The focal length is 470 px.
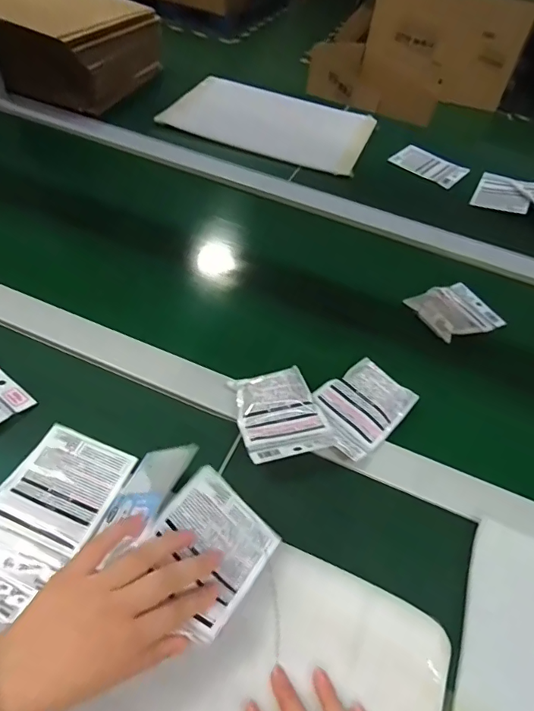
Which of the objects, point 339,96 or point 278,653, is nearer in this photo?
point 278,653

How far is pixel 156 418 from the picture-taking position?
0.753 m

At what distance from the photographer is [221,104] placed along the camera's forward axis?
0.963m

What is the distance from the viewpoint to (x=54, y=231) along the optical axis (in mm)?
974

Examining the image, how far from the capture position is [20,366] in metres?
0.606

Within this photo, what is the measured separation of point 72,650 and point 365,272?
732 millimetres

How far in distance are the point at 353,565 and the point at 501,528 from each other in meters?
0.200

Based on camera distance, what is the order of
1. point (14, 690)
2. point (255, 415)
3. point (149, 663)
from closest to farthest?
point (14, 690)
point (149, 663)
point (255, 415)

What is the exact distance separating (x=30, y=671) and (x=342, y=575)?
264mm

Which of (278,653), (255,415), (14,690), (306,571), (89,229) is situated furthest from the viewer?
(89,229)

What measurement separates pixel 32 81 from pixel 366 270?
79.0cm

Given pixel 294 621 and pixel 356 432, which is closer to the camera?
pixel 294 621

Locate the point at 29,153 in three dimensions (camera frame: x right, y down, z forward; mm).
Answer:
(-452, -386, 894)

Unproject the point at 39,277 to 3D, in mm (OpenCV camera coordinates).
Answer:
(-483, -166, 992)

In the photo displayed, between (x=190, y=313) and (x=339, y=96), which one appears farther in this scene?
(x=339, y=96)

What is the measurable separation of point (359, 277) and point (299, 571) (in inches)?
22.82

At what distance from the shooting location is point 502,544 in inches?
20.28

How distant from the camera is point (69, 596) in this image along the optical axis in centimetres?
32.3

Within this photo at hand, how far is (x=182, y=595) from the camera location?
14.08 inches

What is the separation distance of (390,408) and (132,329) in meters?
0.795

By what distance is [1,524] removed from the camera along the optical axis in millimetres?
426

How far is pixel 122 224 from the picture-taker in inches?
41.12

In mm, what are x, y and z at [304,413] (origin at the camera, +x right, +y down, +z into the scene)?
(43, 66, 530)
